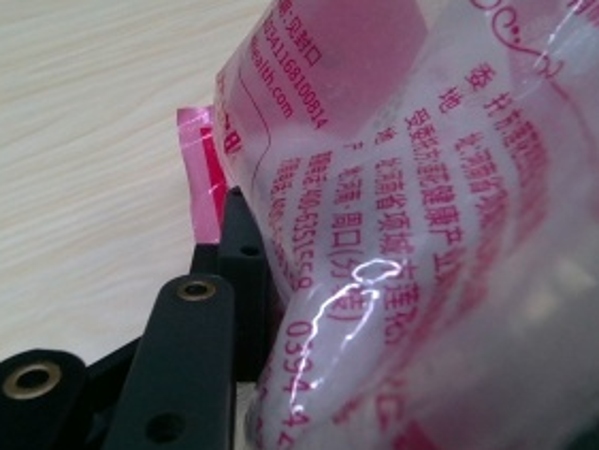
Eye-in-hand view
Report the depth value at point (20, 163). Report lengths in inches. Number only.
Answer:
8.8
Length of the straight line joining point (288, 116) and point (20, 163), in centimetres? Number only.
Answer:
18.3
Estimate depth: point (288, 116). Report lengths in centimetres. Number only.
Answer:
10.6
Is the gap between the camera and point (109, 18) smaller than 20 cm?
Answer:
No
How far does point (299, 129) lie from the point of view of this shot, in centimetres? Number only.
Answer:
10.3
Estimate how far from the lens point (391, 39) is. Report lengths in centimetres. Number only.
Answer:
9.3
